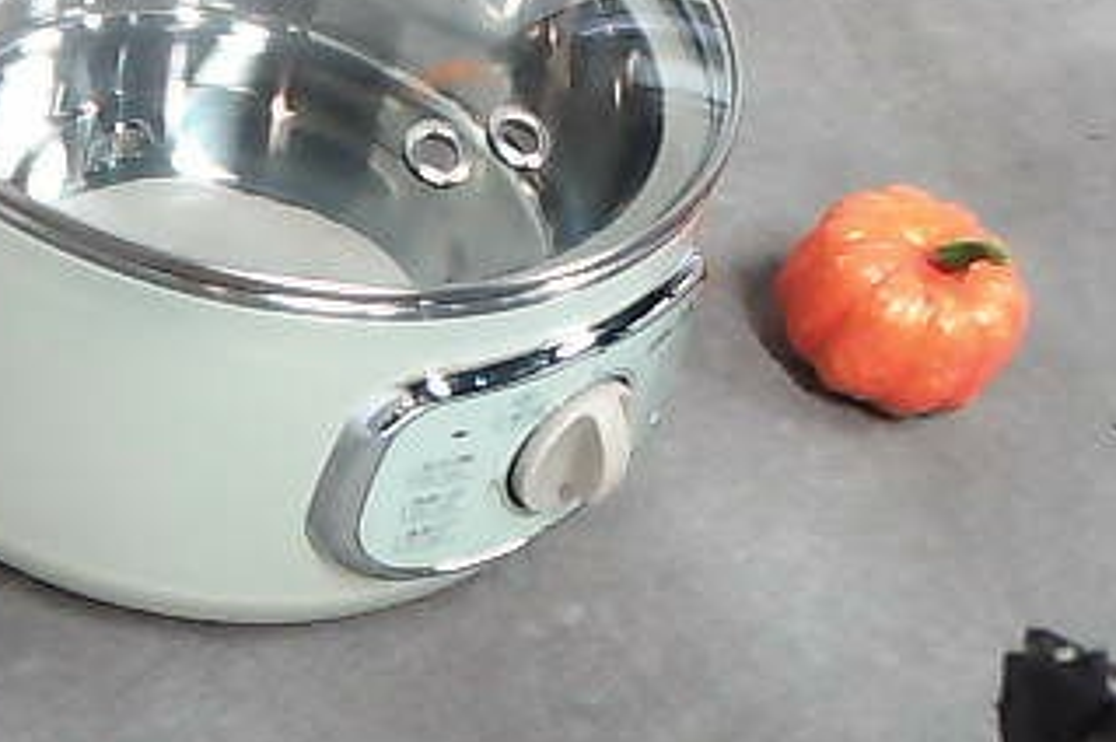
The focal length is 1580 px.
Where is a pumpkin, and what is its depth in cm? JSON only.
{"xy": [904, 295], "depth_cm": 52.0}
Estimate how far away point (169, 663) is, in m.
0.415
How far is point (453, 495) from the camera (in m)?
0.375
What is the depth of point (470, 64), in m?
0.493
